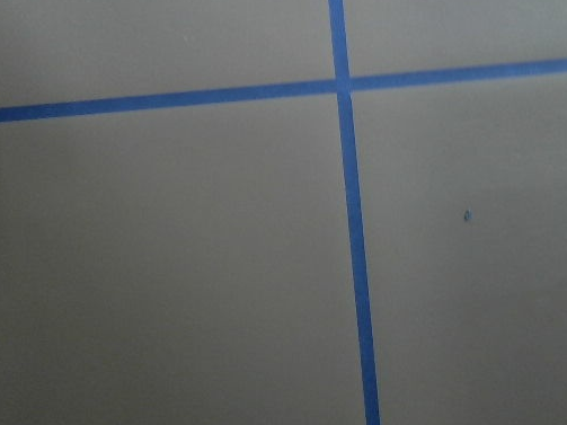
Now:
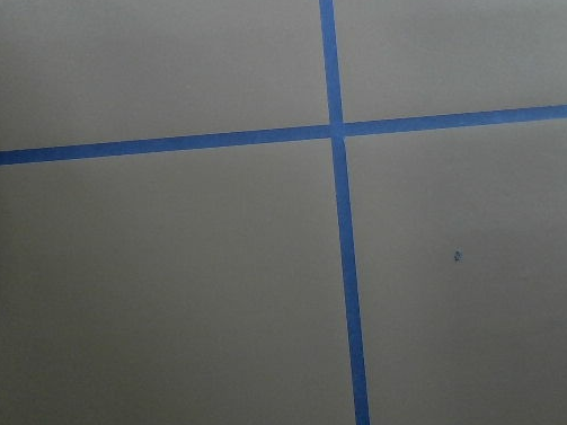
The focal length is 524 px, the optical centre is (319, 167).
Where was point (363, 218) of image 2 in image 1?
[370, 177]
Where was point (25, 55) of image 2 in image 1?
[10, 6]
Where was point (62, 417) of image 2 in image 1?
[63, 381]
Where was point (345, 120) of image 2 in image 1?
[351, 74]
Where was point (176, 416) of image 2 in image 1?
[180, 379]
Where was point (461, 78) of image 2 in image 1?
[474, 29]
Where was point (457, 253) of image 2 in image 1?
[466, 212]
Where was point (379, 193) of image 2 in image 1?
[387, 151]
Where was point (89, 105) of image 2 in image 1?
[80, 59]
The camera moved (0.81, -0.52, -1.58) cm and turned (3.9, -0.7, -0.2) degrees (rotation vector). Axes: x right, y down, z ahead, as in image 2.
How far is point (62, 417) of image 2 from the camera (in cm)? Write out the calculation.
In image 1: (63, 381)
Lens distortion: small
Without the rotation = (63, 381) rotated by (-3.9, 0.7, 0.2) degrees = (62, 422)
Parallax in y = 422 - 417 = 5 px, too small to triangulate
Depth by eye ≈ 36.8 cm
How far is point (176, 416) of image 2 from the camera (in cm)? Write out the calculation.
In image 1: (180, 379)
Lens distortion: small
Without the rotation = (180, 379) rotated by (-3.9, 0.7, 0.2) degrees = (182, 420)
Parallax in x = 182 - 176 = 6 px, too small to triangulate
Depth by eye ≈ 37.0 cm
